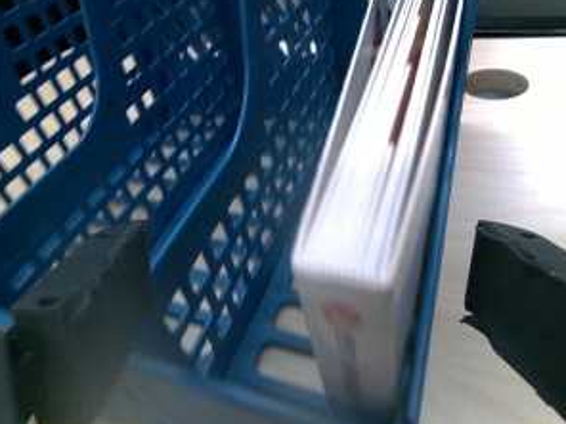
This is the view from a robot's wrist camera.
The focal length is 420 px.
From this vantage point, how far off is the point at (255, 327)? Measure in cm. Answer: Roughly 21.0 cm.
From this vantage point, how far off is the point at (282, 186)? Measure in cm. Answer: Roughly 22.6 cm.
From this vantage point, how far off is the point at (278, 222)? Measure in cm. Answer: Roughly 23.0 cm.
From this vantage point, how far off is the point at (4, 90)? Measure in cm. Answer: Roughly 24.1 cm.
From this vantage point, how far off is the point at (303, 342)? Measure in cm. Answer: Roughly 19.9 cm.
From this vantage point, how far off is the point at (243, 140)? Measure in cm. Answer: Roughly 18.0 cm.
